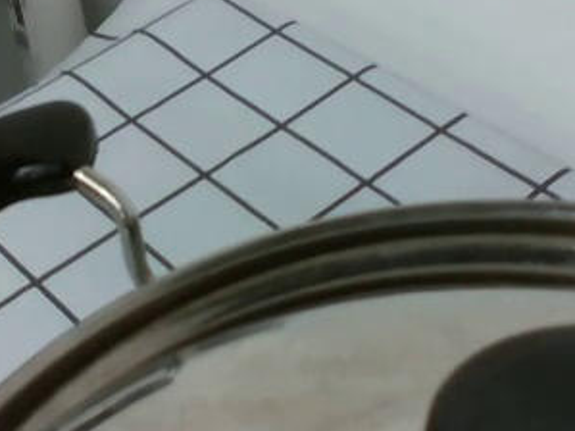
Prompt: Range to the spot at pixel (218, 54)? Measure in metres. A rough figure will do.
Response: 0.50 metres

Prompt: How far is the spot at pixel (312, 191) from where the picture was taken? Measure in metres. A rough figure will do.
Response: 0.44 metres

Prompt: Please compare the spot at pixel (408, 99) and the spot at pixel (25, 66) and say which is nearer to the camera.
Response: the spot at pixel (408, 99)

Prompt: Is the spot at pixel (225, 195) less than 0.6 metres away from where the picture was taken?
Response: yes

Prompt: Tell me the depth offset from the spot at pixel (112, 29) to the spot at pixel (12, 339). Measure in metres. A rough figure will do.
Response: -0.14 metres

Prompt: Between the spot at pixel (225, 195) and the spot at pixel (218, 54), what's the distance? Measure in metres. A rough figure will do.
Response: 0.09 metres

